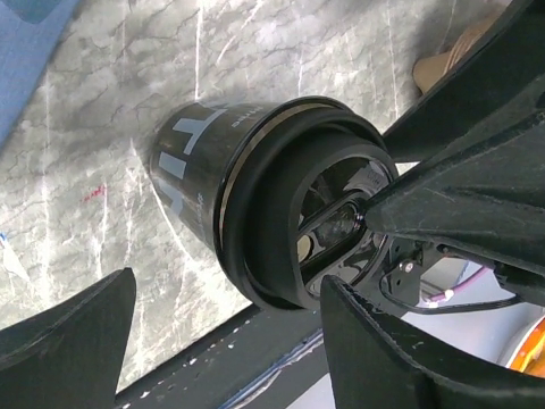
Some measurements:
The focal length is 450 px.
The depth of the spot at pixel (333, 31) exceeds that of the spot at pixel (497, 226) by 0.146 m.
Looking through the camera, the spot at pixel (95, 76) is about 0.211 m away.
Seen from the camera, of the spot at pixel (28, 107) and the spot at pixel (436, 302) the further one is the spot at pixel (436, 302).
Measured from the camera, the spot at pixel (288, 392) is 0.381 m away.
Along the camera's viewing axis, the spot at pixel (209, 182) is 0.171 m out.
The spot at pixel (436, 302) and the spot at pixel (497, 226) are 0.383 m apart.
